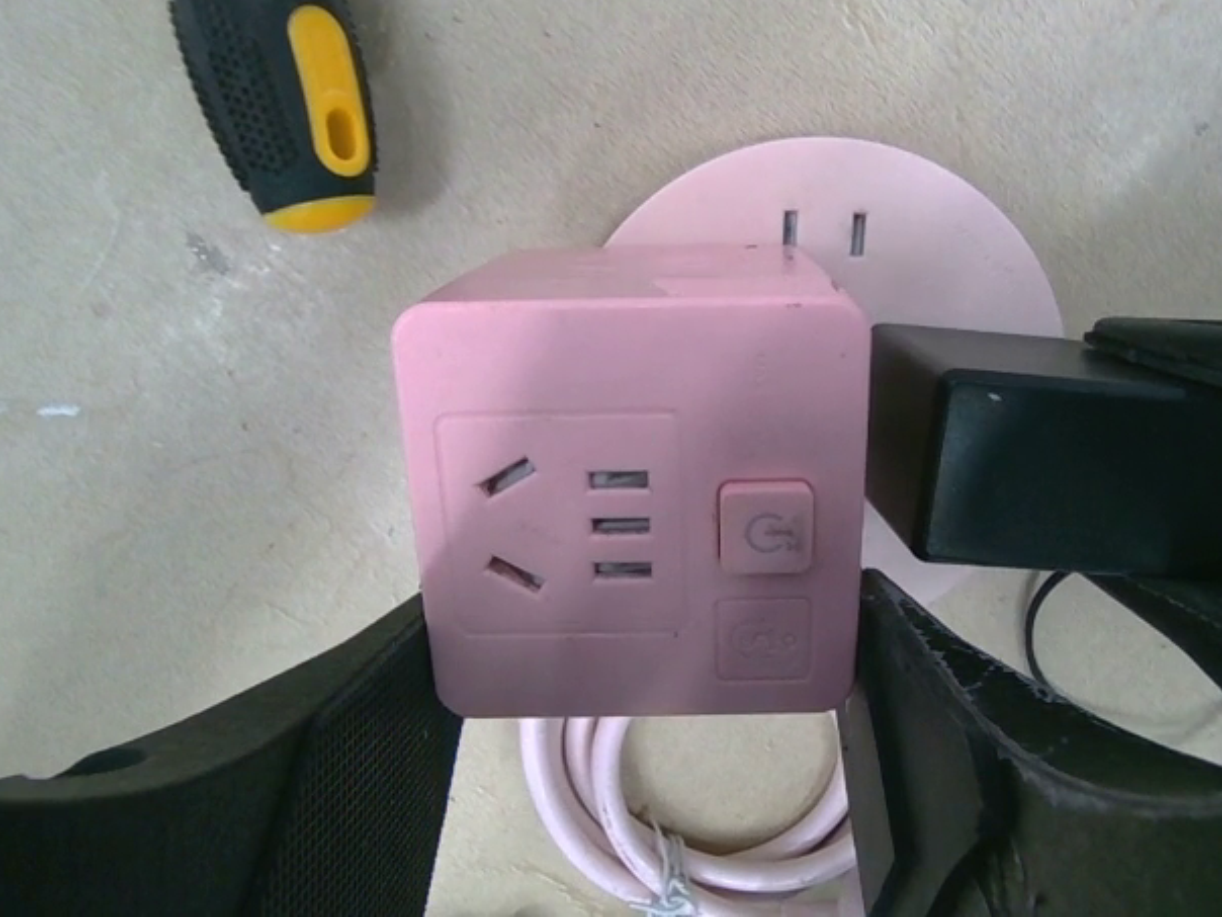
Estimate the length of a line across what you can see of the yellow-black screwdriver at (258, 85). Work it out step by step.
Actual size: about 2.9 cm
Edges: (201, 104), (361, 51)
Size in the image = sqrt((361 - 201)^2 + (104 - 51)^2) = 169 px
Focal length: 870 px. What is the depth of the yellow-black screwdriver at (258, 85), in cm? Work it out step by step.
Distance = focal length * actual size / size in the image = 870 * 2.9 / 169 = 14.9 cm
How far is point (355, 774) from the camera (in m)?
0.092
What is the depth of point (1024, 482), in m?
0.128
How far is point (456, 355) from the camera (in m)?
0.100
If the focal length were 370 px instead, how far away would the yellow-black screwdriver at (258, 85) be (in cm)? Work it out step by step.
Distance = focal length * actual size / size in the image = 370 * 2.9 / 169 = 6.3 cm
